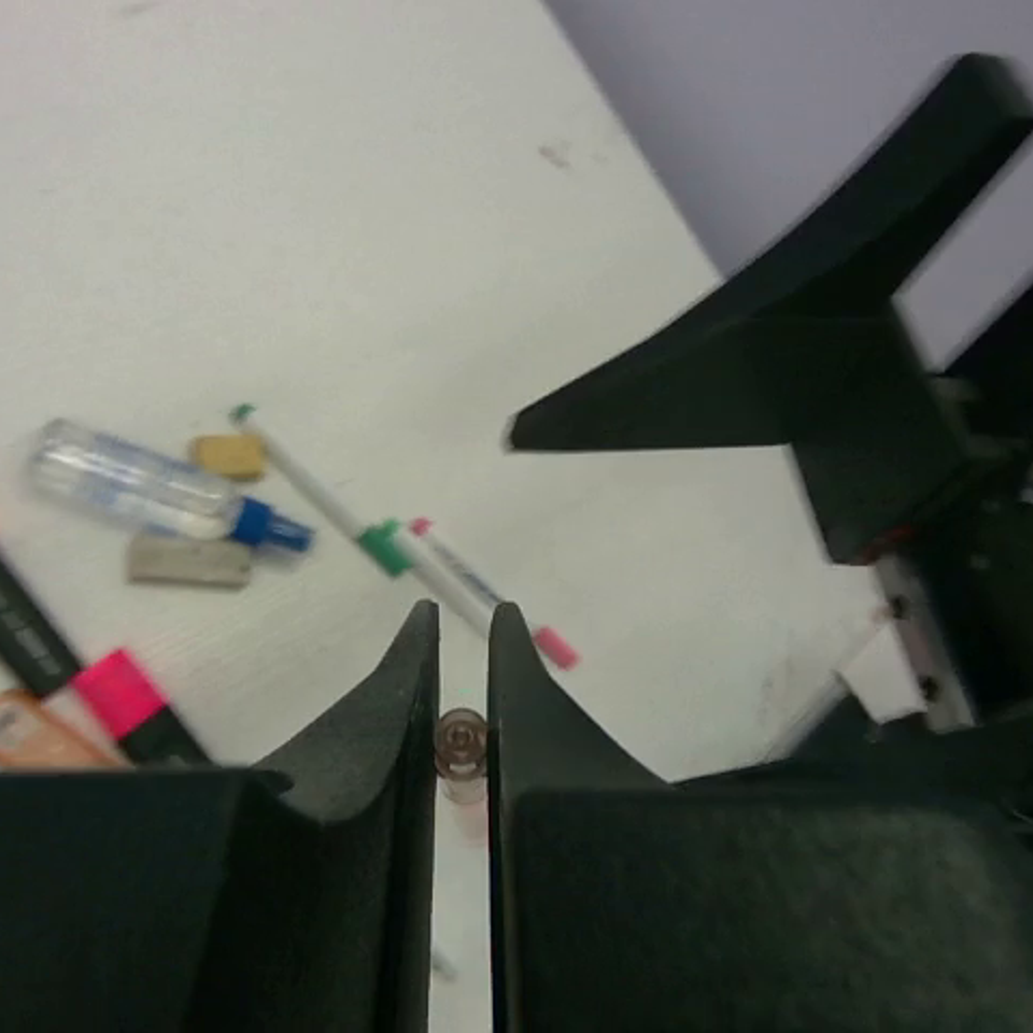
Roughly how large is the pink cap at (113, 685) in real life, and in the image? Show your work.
Physical span ≈ 3.2 cm
Endpoints: (96, 662), (141, 722)
Apparent span = √((141 - 96)² + (722 - 662)²) = 75 px
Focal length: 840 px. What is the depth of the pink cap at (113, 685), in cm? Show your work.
Depth = focal length · physical span / apparent span = 840 · 3.2 / 75 = 35.8 cm
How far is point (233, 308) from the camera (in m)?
0.466
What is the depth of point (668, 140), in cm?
72.9
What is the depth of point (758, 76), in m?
0.655
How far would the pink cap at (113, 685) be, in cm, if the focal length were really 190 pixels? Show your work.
Depth = focal length · physical span / apparent span = 190 · 3.2 / 75 = 8.1 cm
